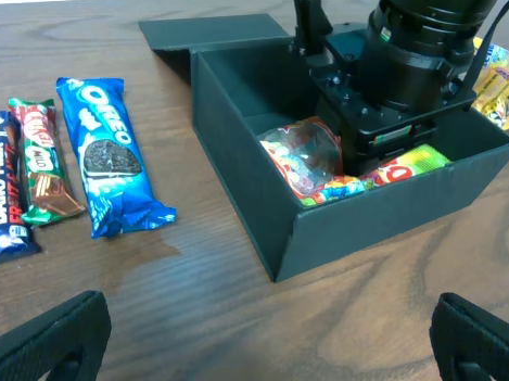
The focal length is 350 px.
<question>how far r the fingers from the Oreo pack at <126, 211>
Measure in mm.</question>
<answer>Looks like 169 mm.</answer>
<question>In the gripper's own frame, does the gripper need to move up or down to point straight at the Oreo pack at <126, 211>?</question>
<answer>It's down.</answer>
